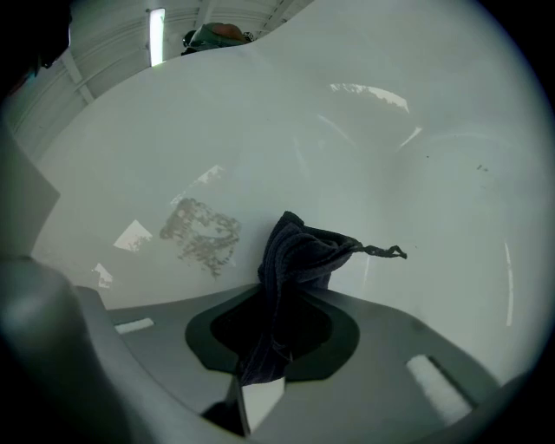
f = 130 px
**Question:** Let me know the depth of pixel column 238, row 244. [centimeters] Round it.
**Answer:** Approximately 12 cm

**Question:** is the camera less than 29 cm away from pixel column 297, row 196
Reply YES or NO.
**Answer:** YES

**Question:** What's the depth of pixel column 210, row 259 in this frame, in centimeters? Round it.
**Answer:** Approximately 11 cm

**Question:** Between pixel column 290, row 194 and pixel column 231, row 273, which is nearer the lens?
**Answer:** Pixel column 231, row 273

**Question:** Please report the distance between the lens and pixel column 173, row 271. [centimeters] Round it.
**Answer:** Approximately 9 cm

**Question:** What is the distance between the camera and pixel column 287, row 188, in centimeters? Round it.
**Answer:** Approximately 15 cm

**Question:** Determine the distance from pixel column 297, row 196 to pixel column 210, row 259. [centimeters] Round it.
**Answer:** Approximately 11 cm

